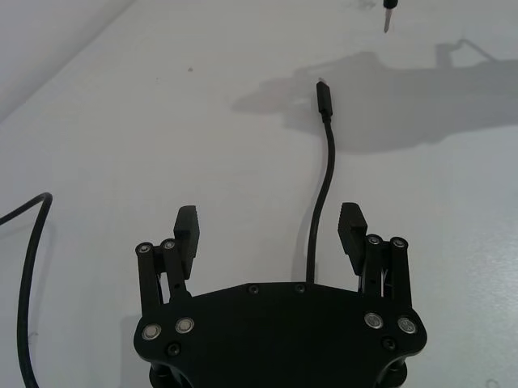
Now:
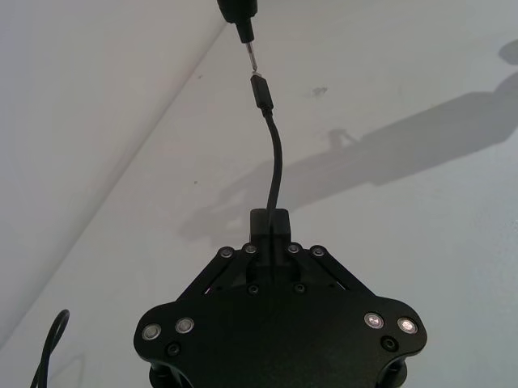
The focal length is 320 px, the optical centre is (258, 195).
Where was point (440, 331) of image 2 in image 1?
[430, 300]
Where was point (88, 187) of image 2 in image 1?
[68, 39]
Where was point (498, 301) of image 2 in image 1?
[497, 287]
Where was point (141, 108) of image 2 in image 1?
out of view
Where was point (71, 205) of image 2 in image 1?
[43, 55]
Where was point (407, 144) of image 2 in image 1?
[453, 100]
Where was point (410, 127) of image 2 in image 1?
[462, 82]
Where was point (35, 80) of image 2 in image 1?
out of view
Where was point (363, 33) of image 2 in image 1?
out of view
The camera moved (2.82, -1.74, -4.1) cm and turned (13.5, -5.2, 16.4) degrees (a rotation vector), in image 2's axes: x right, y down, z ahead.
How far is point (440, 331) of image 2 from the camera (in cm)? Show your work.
Match in image 1: (430, 300)
Lens distortion: small
Without the rotation = (430, 300) rotated by (-13.5, 5.2, -16.4) degrees = (528, 332)
Shift in x = 528 - 440 = 88 px
Pixels from centre = 528 - 258 = 270 px
Depth = (focal length * move right - pixels from centre * move ahead) / shift = (320 * 2.82 - 270 * (-4.1)) / 88 = (902.4 - (-1107)) / 88 = 2009.4 / 88 = 22.8 cm
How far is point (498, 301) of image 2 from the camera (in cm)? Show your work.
Match in image 1: (497, 287)
Lens distortion: small
Without the rotation = (497, 287) rotated by (-13.5, 5.2, -16.4) degrees = (599, 295)
Shift in x = 599 - 498 = 101 px
Pixels from centre = 599 - 258 = 341 px
Depth = (focal length * move right - pixels from centre * move ahead) / shift = (320 * 2.82 - 341 * (-4.1)) / 101 = (902.4 - (-1398.1)) / 101 = 2300.5 / 101 = 22.8 cm
